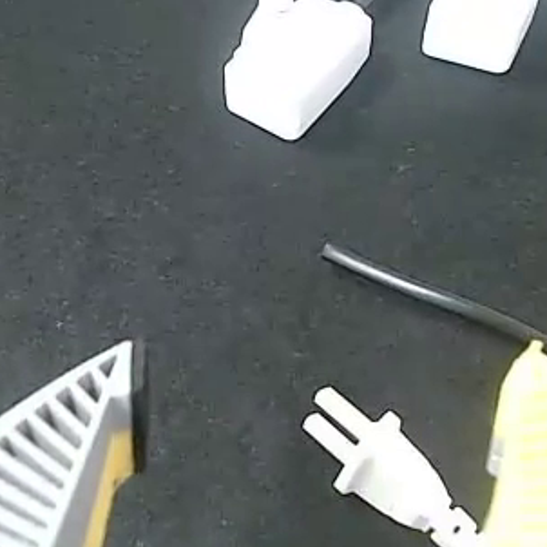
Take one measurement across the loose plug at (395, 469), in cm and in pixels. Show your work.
Actual span ≈ 4.3 cm
Endpoints: (306, 416), (468, 512)
Span in pixels = sqrt((468 - 306)^2 + (512 - 416)^2) = 188 px
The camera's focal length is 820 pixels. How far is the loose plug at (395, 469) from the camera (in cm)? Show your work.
Distance from the camera = focal length * actual span / span in pixels = 820 * 4.3 / 188 = 18.8 cm
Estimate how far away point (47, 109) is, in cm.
28.5
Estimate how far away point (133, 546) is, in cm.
20.1
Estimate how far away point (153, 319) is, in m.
0.235
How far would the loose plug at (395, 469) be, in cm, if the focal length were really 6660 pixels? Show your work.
Distance from the camera = focal length * actual span / span in pixels = 6660 * 4.3 / 188 = 152.3 cm
